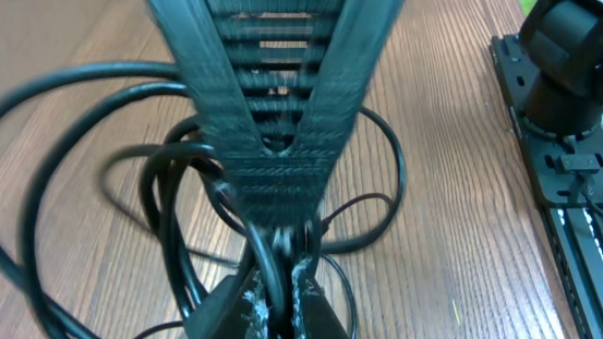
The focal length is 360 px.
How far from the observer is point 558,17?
0.881 feet

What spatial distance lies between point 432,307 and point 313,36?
0.32 m

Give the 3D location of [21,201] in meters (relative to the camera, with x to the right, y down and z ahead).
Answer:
(-0.400, 0.045, 0.488)

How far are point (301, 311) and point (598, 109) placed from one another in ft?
1.17

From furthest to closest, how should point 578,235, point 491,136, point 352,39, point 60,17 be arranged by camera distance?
point 60,17 → point 491,136 → point 578,235 → point 352,39

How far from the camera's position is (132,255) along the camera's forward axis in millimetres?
406

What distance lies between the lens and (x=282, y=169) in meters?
0.07

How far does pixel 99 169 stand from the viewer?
1.615 feet

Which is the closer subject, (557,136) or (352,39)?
(352,39)

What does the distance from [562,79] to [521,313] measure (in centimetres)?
19.4

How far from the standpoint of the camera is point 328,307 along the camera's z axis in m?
0.07

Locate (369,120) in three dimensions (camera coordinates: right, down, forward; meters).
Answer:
(0.085, -0.062, 0.449)

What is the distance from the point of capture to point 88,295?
0.39m

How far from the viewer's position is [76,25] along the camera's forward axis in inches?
27.53

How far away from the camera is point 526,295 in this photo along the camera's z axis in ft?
1.02

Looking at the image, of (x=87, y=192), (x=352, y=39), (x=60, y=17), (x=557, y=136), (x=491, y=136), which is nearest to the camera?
(x=352, y=39)

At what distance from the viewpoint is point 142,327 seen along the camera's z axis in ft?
1.17

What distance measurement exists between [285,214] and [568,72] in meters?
0.30

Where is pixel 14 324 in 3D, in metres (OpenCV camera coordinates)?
(-0.321, 0.174, 0.386)

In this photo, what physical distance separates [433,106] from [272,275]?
16.23 inches

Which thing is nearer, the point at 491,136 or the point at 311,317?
the point at 311,317

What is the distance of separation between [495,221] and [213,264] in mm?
290

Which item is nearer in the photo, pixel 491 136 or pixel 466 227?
pixel 466 227
